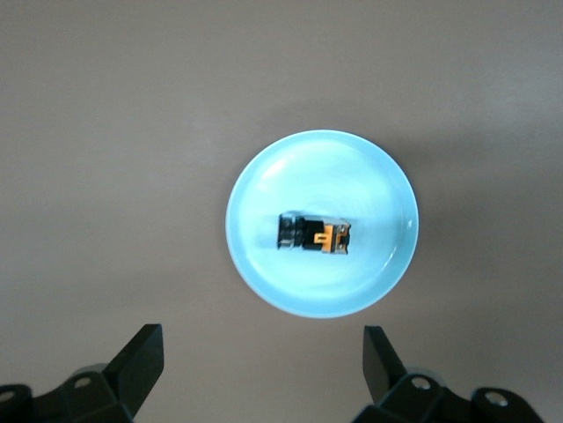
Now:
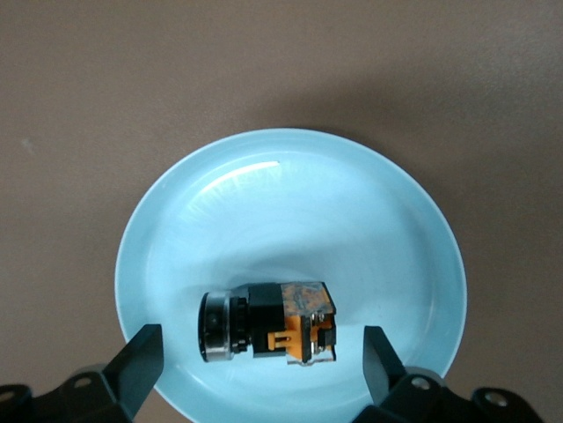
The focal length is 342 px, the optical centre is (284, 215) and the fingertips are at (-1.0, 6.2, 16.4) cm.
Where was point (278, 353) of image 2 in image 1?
[317, 247]
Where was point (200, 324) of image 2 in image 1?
[279, 226]
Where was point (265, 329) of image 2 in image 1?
[314, 231]
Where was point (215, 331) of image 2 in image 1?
[288, 230]
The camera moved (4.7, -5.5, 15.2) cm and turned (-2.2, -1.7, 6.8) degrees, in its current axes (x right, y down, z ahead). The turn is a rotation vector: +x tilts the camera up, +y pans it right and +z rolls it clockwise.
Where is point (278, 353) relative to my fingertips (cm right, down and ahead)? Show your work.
In image 1: (317, 247)
Lens distortion: small
Corrected for the turn = (317, 247) rotated by (2.2, 1.7, -6.8) degrees = (330, 229)
Parallax in y = 229 - 353 = -124 px
Pixels from centre = 229 - 215 = 14 px
Depth = (focal length × move down - pixels from centre × move ahead) / parallax = (342 × (-5.5) - 14 × 15.2) / (-124) = (-1881 - 212.8) / (-124) = -2093.8 / (-124) = 16.9 cm
Right of the camera = (x - centre x) × depth / focal length = (278 - 284) × 16.9 / 342 = -0.3 cm
Down from the camera = (y - centre y) × depth / focal length = (353 - 215) × 16.9 / 342 = 6.8 cm
Offset = (right, down, depth) - fingertips = (-0.3, 6.8, 16.9) - (-1.0, 6.2, 16.4) = (0.7, 0.6, 0.5) cm
Between the fingers? yes
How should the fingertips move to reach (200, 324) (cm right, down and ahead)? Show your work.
In image 1: (279, 226)
Lens distortion: small
Corrected for the turn = (279, 226) rotated by (2.2, 1.7, -6.8) degrees = (290, 213)
Parallax in y = 213 - 324 = -111 px
Pixels from centre = 213 - 215 = -2 px
Depth = (focal length × move down - pixels from centre × move ahead) / parallax = (342 × (-5.5) - (-2) × 15.2) / (-111) = (-1881 - (-30.4)) / (-111) = -1850.6 / (-111) = 16.7 cm
Right of the camera = (x - centre x) × depth / focal length = (200 - 284) × 16.7 / 342 = -4.1 cm
Down from the camera = (y - centre y) × depth / focal length = (324 - 215) × 16.7 / 342 = 5.3 cm
Offset = (right, down, depth) - fingertips = (-4.1, 5.3, 16.7) - (-1.0, 6.2, 16.4) = (-3.1, -0.9, 0.3) cm
Between the fingers? maybe
